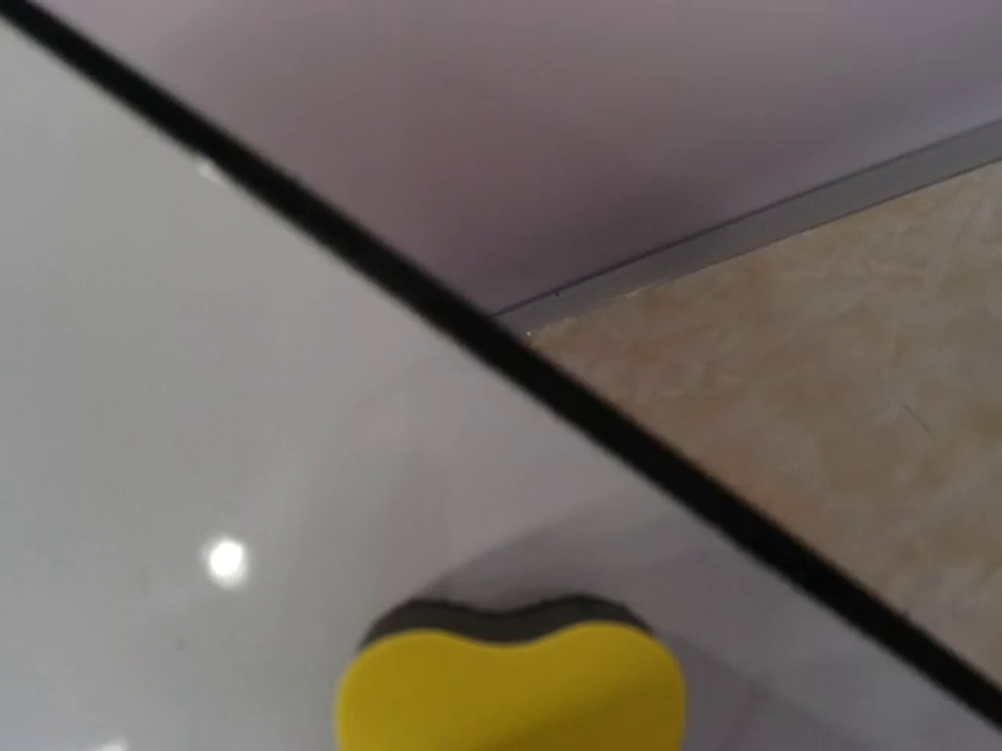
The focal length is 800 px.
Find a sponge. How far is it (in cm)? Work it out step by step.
Location: (512, 681)
Endpoints: (345, 673), (680, 673)
Size in the image = 680 - 345 = 335 px
Physical size ≈ 3.5 cm
Depth = focal length × physical size / size in the image = 800 × 3.5 / 335 = 8.4 cm
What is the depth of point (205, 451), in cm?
10.0
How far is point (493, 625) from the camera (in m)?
0.088
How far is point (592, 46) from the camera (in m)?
0.268
